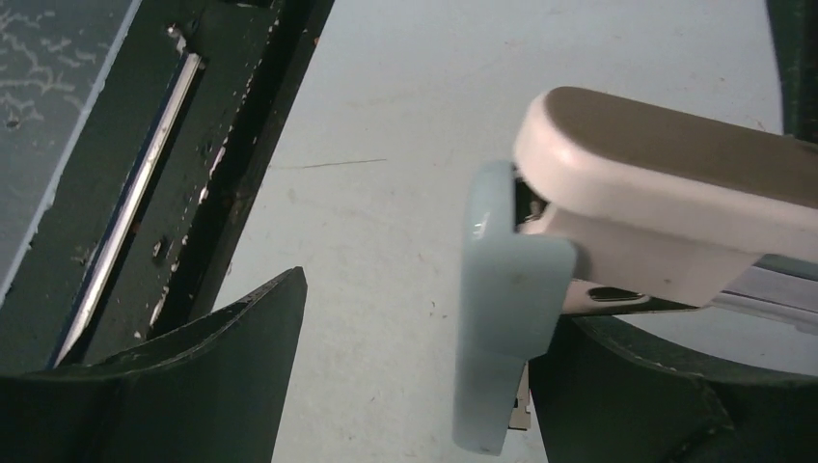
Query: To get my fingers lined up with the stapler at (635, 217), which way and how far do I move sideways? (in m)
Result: right by 0.036
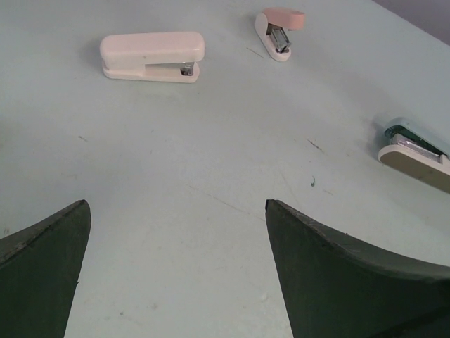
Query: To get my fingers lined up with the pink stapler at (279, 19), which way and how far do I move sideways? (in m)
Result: right by 0.120
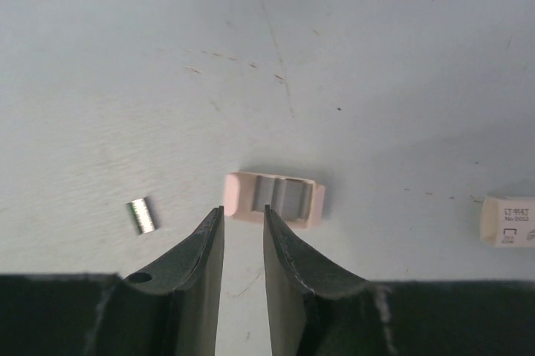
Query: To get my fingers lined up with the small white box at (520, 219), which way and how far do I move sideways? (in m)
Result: right by 0.170
